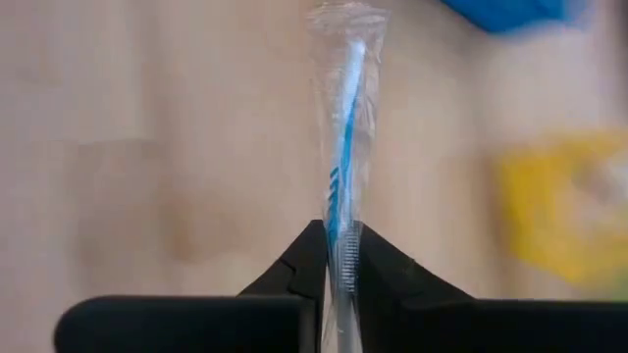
Give the depth of the yellow basket at pixel [559, 212] relative to the camera.
roughly 28 cm
Quick sanity check: the spot at [507, 297] more than 10 cm out from the camera? Write 1 for yes and 0 for no.
1
please estimate depth for the spot at [119, 260]
roughly 17 cm
